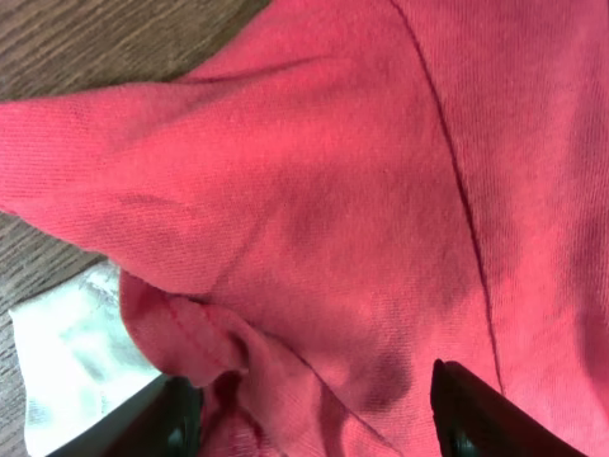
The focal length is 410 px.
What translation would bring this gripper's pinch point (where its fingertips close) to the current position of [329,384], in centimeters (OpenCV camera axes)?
(0.2, 0.7, 1.5)

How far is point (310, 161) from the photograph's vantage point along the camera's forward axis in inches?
3.88

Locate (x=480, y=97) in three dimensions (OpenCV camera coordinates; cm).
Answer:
(4.6, -3.4, 10.5)

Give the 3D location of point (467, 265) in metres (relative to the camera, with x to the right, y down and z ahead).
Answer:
(0.045, 0.010, 0.111)

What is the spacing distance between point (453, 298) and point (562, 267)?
0.119ft

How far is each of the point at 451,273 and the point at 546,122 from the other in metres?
0.049

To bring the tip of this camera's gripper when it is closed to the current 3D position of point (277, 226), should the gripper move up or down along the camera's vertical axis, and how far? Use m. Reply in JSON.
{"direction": "up", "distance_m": 0.035}

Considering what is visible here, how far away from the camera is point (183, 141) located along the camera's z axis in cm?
8.8

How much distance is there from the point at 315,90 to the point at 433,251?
0.170 ft

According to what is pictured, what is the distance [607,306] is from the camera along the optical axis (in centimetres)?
12.0

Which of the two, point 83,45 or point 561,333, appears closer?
point 83,45

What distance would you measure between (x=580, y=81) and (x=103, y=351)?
0.144 metres

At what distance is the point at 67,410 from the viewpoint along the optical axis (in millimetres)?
101

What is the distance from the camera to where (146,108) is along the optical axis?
87 millimetres

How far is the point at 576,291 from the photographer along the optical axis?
0.389 ft

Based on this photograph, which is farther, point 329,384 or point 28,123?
point 329,384

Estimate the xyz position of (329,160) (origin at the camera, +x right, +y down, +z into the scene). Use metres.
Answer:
(0.006, -0.016, 0.100)

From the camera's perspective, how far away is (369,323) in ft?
0.351

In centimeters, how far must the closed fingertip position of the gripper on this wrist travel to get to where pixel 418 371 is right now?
3.2

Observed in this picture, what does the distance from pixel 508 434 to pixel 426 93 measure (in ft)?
0.258

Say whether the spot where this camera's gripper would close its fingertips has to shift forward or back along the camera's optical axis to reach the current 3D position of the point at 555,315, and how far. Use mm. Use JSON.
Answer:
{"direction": "forward", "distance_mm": 24}

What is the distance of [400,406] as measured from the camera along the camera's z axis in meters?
0.112

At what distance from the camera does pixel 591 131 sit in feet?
0.373

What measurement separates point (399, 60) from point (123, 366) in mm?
100

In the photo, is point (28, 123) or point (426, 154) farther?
point (426, 154)
